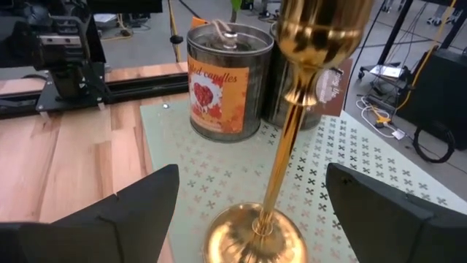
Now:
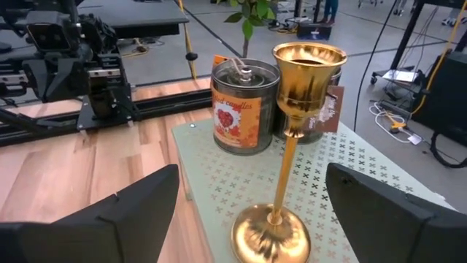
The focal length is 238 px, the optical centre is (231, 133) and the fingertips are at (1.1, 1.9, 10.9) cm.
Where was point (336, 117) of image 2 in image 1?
[341, 97]
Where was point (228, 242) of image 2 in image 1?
[197, 253]
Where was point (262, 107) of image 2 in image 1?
[249, 80]
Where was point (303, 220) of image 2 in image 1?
[297, 225]
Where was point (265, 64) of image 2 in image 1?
[255, 31]
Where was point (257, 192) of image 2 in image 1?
[241, 188]
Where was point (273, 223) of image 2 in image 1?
[261, 233]
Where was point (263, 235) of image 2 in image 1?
[246, 249]
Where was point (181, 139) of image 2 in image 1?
[150, 121]
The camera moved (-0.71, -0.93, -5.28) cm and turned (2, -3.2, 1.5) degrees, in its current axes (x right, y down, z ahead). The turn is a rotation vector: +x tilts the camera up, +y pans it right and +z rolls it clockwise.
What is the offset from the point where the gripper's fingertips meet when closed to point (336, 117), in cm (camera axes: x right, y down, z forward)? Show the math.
Same point in image 1: (341, 97)
Lens distortion: small
Without the rotation = (341, 97) rotated by (-2, 3.2, -1.5) degrees = (356, 101)
Disparity in x = 356 - 336 = 20 px
Pixels from centre = 356 - 231 = 125 px
Depth = (focal length * move right - pixels from centre * move ahead) / disparity = (238 * (-0.71) - 125 * (-5.28)) / 20 = (-168.98 - (-660)) / 20 = 491.02 / 20 = 24.6 cm
Right of the camera = (x - centre x) * depth / focal length = (336 - 231) * 24.6 / 238 = 10.9 cm
Down from the camera = (y - centre y) * depth / focal length = (117 - 133) * 24.6 / 238 = -1.7 cm
Offset = (right, down, depth) - fingertips = (10.9, -1.7, 24.6) - (1.1, 1.9, 10.9) = (9.8, -3.6, 13.7) cm
Between the fingers? no
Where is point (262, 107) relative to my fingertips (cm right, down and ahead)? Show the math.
Same point in image 1: (249, 80)
Lens distortion: small
Without the rotation = (249, 80) rotated by (-2, 3.2, -1.5) degrees = (261, 88)
Disparity in y = 88 - 107 = -19 px
Pixels from centre = 88 - 133 = -45 px
Depth = (focal length * move down - pixels from centre * move ahead) / disparity = (238 * (-0.93) - (-45) * (-5.28)) / (-19) = (-221.34 - 237.6) / (-19) = -458.94 / (-19) = 24.2 cm
Right of the camera = (x - centre x) * depth / focal length = (262 - 231) * 24.2 / 238 = 3.2 cm
Down from the camera = (y - centre y) * depth / focal length = (107 - 133) * 24.2 / 238 = -2.6 cm
Offset = (right, down, depth) - fingertips = (3.2, -2.6, 24.2) - (1.1, 1.9, 10.9) = (2.1, -4.5, 13.3) cm
Between the fingers? no
